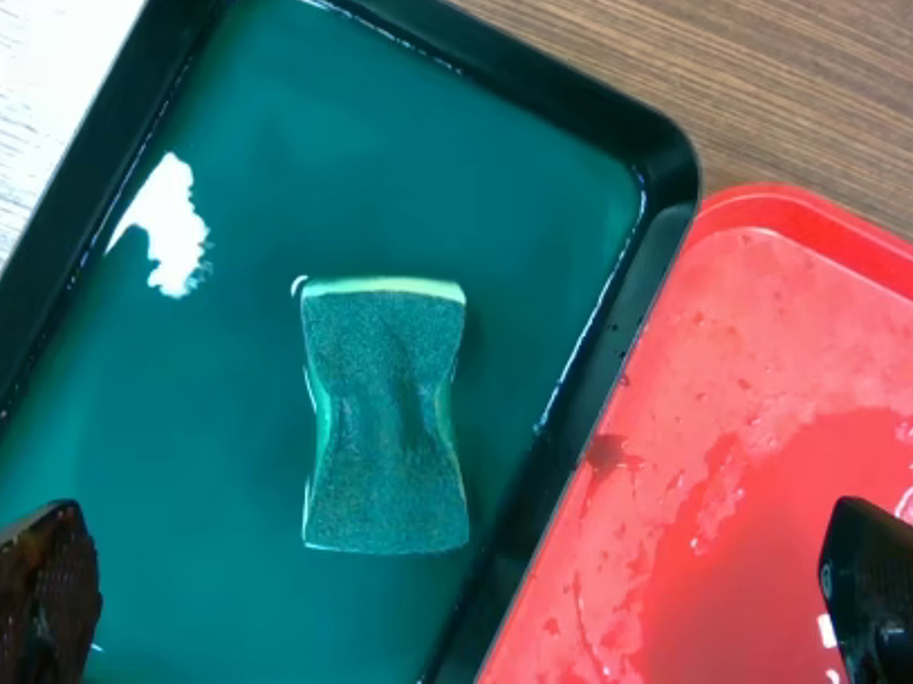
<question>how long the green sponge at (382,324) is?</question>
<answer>88 millimetres</answer>
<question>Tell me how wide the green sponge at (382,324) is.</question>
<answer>44 millimetres</answer>
